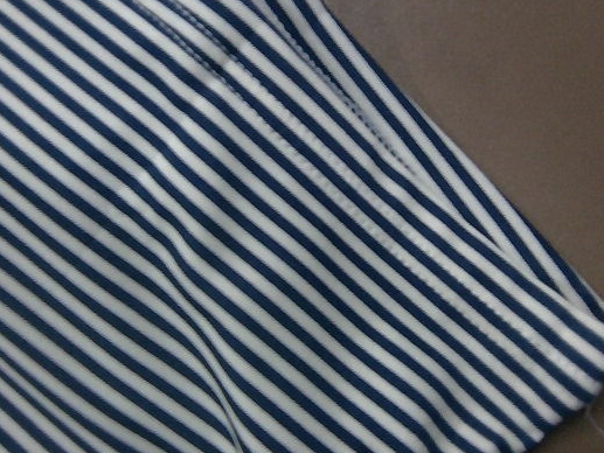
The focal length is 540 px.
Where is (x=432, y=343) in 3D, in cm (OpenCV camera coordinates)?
(3.7, 3.4, 15.6)

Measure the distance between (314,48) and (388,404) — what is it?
105mm

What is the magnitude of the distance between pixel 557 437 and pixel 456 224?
0.220 feet

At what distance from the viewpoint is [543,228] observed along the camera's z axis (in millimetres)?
158

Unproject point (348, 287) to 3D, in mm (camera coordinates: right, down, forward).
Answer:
(14, 18, 157)

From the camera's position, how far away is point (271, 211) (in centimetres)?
15.5

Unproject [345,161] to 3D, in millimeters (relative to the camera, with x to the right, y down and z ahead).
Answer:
(13, -19, 157)

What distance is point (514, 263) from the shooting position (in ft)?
0.512

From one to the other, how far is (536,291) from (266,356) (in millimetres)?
79

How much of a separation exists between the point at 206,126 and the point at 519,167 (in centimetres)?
9.2

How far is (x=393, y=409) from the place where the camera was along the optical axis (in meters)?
0.151

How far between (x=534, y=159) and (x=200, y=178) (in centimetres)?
9.8

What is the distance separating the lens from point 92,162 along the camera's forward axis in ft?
0.515

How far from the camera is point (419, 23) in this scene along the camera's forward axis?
16.0cm

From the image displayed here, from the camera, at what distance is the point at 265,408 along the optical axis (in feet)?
0.501

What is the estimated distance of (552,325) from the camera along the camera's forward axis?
0.504 ft

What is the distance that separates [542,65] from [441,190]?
0.049 metres

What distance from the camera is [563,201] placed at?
6.24 inches
